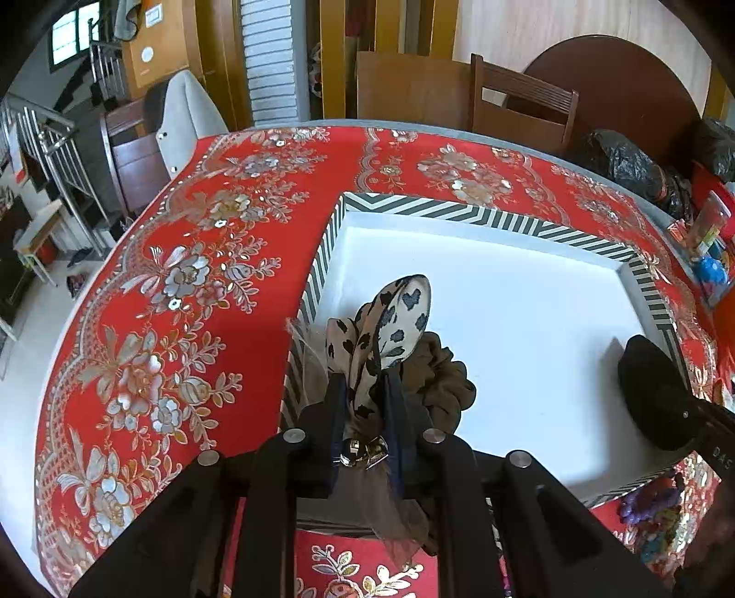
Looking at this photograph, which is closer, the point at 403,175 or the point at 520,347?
the point at 520,347

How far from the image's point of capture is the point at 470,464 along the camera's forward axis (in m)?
0.064

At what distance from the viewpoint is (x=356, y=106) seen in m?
0.810

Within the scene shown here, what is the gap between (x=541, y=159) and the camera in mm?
384

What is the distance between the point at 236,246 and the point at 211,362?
0.116 metres

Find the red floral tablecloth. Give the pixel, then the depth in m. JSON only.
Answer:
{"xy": [183, 276], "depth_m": 0.214}

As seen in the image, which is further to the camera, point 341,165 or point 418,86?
point 418,86

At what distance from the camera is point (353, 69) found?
27.58 inches

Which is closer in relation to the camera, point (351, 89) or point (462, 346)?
point (462, 346)

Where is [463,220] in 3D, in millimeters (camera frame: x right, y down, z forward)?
(82, -77, 226)

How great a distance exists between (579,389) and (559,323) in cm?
5.8

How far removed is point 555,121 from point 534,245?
2.774 feet

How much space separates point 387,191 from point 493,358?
0.210 meters

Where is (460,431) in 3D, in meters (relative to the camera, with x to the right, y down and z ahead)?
(0.053, 0.071, 0.148)

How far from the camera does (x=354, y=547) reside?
11.0 cm

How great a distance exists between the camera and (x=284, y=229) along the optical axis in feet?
0.816

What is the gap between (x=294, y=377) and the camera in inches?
5.24

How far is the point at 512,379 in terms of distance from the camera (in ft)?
0.544
